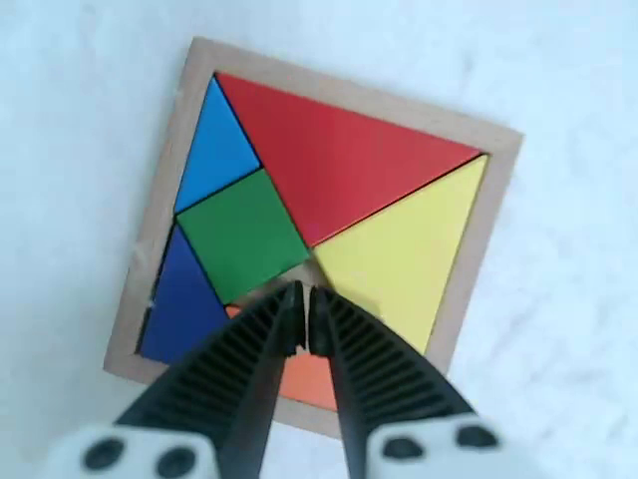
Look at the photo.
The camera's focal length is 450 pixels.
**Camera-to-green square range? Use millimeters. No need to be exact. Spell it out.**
One hundred fifty-five millimetres.

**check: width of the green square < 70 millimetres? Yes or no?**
Yes.

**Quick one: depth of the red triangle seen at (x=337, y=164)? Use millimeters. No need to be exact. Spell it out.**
One hundred fifty-six millimetres.

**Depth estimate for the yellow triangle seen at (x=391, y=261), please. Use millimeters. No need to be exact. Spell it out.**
One hundred fifty-seven millimetres.

